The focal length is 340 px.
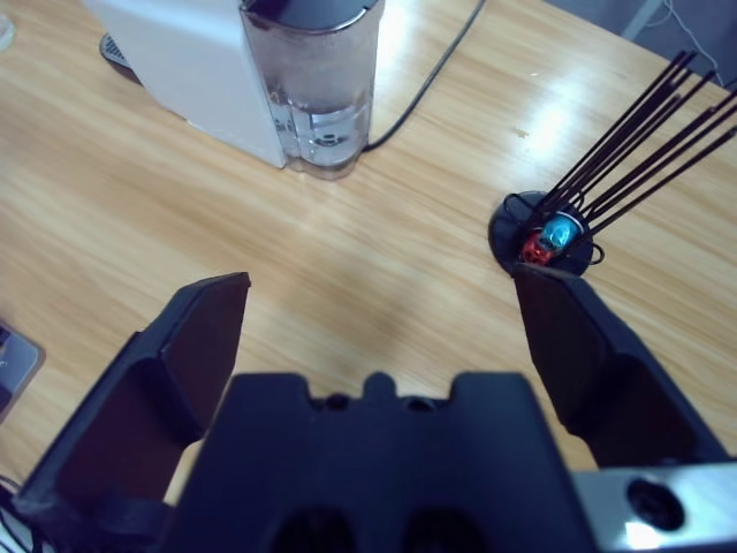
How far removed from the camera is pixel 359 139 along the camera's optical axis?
0.35 meters

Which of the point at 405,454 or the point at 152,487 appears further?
the point at 152,487

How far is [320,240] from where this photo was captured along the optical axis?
355mm

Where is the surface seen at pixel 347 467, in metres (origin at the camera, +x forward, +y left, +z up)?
(0.049, 0.004, -0.025)

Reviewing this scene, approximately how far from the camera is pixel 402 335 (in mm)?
332

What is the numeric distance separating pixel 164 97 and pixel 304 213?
194 millimetres

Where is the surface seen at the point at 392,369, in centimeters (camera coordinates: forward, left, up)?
(32.1, -1.3, -7.2)

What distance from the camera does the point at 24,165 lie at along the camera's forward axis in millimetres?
356

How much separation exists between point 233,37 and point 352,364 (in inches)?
10.66

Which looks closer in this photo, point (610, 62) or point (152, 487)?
point (152, 487)

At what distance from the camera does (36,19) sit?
16.34 inches

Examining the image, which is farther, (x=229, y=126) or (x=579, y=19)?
(x=579, y=19)

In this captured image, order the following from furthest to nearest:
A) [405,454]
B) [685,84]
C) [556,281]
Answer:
[685,84] > [556,281] > [405,454]

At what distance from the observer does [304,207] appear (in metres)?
0.36

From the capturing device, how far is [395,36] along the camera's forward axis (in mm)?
438

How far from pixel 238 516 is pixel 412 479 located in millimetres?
23

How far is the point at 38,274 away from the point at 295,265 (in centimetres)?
24.8

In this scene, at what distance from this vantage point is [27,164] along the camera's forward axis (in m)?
0.36

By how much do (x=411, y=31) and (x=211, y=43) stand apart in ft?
0.98

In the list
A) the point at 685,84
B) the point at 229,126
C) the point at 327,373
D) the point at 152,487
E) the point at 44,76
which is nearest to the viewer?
the point at 152,487

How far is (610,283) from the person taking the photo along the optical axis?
36.2 cm

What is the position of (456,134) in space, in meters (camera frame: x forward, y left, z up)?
(0.402, -0.092, 0.186)

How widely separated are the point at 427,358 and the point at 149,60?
382mm
